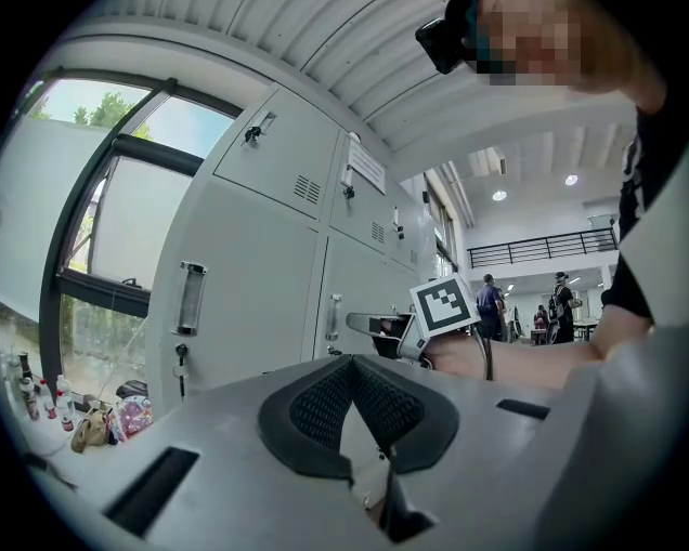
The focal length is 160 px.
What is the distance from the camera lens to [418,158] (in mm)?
1338

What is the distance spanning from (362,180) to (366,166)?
3.71 inches

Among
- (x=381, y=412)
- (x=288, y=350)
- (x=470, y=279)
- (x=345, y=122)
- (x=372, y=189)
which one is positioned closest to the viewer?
(x=381, y=412)

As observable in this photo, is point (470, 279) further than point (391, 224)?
Yes

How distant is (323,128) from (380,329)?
0.62 meters

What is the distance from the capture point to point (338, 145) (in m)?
0.48

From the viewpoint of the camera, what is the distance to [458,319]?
161 mm

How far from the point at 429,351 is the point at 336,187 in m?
0.47

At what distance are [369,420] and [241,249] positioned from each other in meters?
0.30

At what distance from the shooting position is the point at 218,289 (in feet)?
0.75

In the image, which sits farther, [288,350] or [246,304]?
[288,350]

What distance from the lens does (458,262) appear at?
16.487 feet

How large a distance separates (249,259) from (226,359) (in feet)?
0.59

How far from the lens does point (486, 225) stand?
4733 mm

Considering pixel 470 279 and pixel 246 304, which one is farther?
pixel 470 279

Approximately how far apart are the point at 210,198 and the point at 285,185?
169mm

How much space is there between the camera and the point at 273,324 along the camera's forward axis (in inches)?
11.56

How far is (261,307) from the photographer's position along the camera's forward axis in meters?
0.28

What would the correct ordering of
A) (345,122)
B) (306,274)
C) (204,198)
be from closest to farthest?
(204,198), (306,274), (345,122)

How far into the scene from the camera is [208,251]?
8.74 inches

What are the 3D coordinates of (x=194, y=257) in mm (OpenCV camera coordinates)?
(-235, -29, 205)

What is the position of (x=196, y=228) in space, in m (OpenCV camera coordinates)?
(-0.239, -0.075, 0.209)

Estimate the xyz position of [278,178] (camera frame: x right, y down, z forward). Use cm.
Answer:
(-15.2, -22.5, 33.3)
